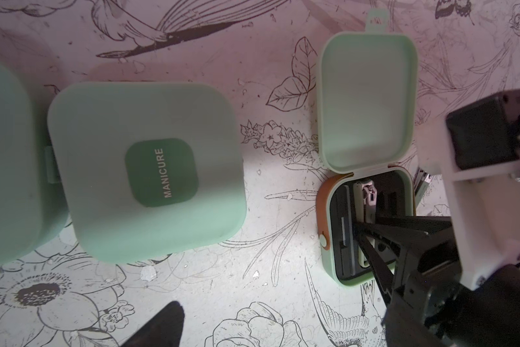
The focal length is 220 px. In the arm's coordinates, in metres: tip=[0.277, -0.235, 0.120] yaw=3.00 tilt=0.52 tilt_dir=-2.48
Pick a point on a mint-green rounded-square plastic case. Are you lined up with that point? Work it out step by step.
Mint-green rounded-square plastic case: at (145, 140)
Spot straight below the gripper: (240, 239)
Gap right in the picture ≈ -0.064 m
Gap up in the picture ≈ 0.077 m
Picture right, in the arm's axes = (cos(yaw), sin(yaw)) = (cos(3.00), sin(3.00)) = (-0.990, 0.141)
Picture up, in the arm's axes = (-sin(yaw), cos(yaw)) = (-0.141, -0.990)
Move = gap right × picture right + gap up × picture up = -0.064 × (-0.990, 0.141) + 0.077 × (-0.141, -0.990) = (0.053, -0.085) m
Target = tip + move = (0.277, -0.235) + (0.053, -0.085) = (0.330, -0.320) m
Length of the move = √(0.053² + (-0.085)²) = 0.100 m
Lined up (within 0.02 m)? 0.100 ≥ 0.02, so no
